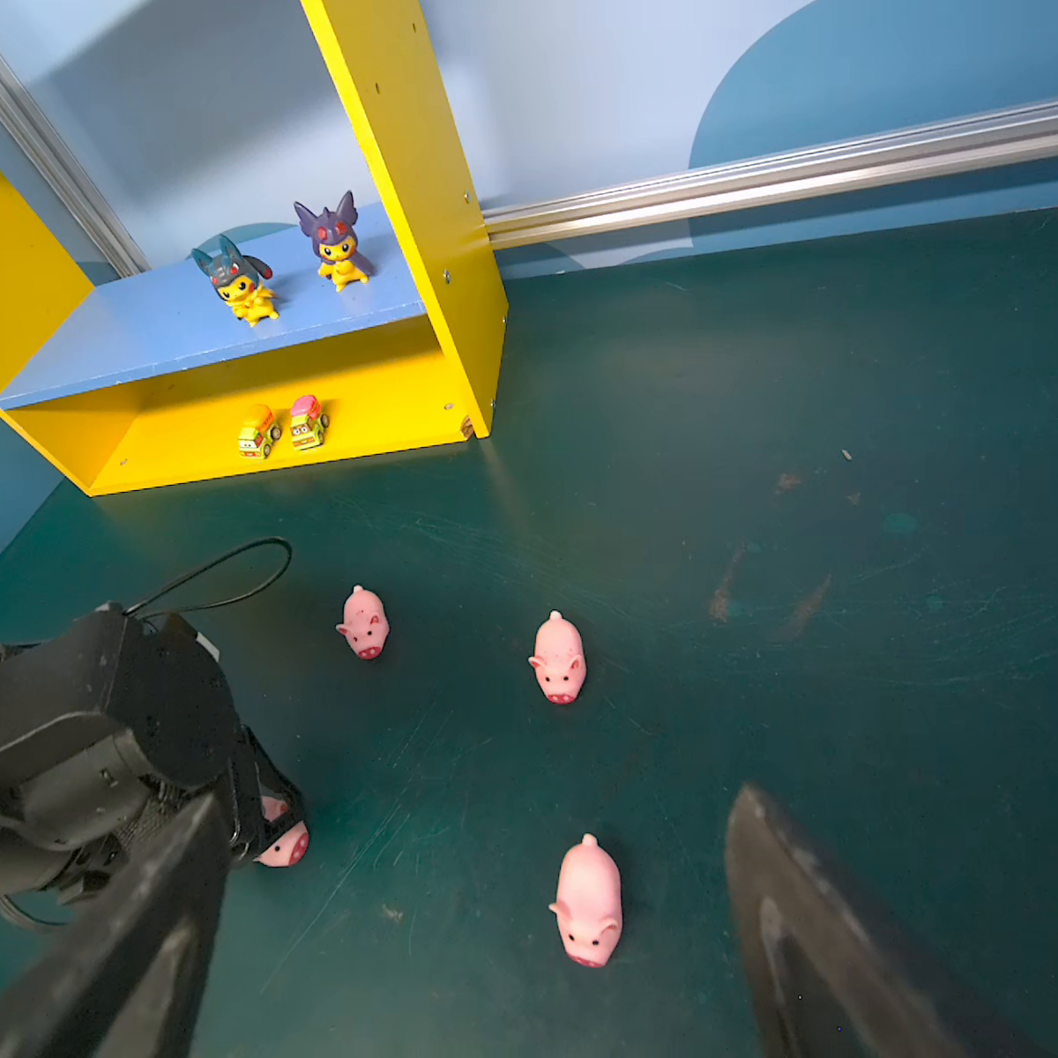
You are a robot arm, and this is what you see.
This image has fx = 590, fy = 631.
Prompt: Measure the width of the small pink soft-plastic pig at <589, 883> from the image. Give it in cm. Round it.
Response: 3

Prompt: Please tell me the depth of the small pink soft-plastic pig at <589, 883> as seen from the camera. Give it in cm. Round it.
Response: 29

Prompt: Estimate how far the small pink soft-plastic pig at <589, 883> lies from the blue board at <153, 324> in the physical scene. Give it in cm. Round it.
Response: 60

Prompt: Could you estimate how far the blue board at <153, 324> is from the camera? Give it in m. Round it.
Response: 0.61

